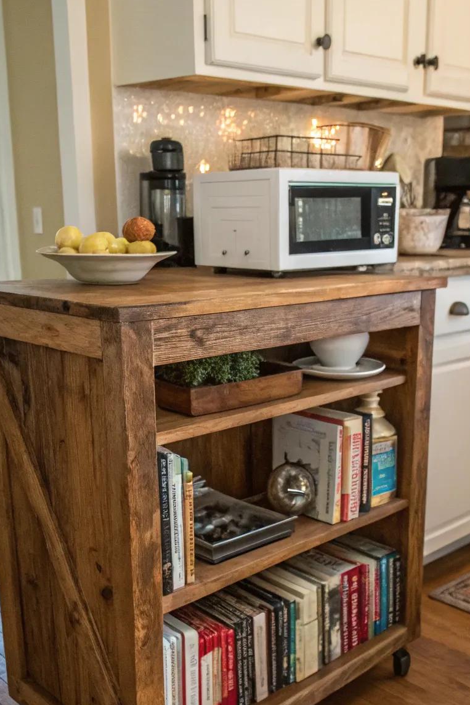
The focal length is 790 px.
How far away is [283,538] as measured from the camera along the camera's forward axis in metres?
1.64

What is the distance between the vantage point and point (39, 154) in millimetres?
2961

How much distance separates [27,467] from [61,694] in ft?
1.58

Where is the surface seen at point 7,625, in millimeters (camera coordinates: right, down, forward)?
(-490, 587, 1667)

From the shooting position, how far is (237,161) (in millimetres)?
2407

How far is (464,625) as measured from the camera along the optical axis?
6.96 feet

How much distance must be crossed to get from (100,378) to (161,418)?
17cm

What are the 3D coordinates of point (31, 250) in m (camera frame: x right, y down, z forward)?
(-0.79, -0.39, 3.09)

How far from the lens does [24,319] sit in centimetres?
142

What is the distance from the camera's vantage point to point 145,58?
2.05m

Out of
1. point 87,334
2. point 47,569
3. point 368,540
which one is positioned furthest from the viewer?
point 368,540

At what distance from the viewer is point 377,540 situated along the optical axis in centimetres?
198

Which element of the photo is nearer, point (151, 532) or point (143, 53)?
point (151, 532)

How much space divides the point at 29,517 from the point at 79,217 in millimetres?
912

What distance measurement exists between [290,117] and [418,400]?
1187 mm

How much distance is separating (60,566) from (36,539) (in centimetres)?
12

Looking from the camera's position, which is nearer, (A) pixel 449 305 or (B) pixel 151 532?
(B) pixel 151 532

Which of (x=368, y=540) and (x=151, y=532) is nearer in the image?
(x=151, y=532)

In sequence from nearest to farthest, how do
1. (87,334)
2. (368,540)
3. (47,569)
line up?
(87,334)
(47,569)
(368,540)

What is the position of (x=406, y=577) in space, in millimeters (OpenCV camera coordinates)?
(424, 556, 1898)

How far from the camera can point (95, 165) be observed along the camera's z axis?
2.20 m

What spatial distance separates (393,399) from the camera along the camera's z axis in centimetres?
189

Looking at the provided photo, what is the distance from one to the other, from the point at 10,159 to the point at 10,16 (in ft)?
1.67
